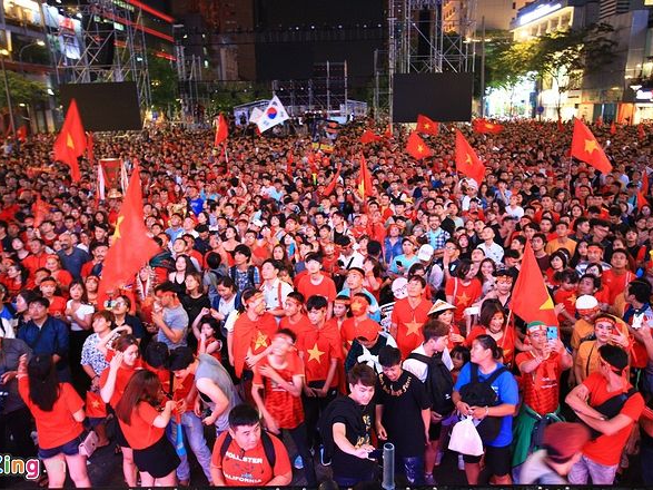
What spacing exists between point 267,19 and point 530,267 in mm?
44475

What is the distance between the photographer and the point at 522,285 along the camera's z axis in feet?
14.2

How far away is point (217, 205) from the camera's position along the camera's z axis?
9.79 m

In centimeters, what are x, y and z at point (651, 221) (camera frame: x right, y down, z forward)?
(426, -31, 703)

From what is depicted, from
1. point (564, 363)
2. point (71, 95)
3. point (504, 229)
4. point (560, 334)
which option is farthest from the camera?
point (71, 95)

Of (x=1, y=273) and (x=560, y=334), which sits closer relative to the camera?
(x=560, y=334)

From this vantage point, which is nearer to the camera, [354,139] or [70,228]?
[70,228]

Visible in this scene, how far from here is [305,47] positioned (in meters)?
42.8

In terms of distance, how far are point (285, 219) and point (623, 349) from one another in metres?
5.75

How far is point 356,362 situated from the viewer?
13.3 ft

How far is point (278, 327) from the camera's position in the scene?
4.48 m

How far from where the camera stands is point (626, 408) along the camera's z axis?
10.3 ft

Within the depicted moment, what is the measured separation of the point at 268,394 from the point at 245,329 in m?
0.66

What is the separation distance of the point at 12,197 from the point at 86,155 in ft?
28.7

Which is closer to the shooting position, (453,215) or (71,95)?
(453,215)

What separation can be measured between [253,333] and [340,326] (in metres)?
0.73

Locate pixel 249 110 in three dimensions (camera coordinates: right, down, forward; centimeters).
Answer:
(-467, -816, 3310)

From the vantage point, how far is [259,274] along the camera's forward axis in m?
6.20

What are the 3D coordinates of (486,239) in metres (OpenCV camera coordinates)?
(2.00, -0.06, 6.73)

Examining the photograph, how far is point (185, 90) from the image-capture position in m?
39.0

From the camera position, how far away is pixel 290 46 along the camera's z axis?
42.9 metres

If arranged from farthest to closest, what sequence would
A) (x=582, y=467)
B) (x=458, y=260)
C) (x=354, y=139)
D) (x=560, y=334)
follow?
(x=354, y=139)
(x=458, y=260)
(x=560, y=334)
(x=582, y=467)

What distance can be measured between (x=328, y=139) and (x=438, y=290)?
14916 mm
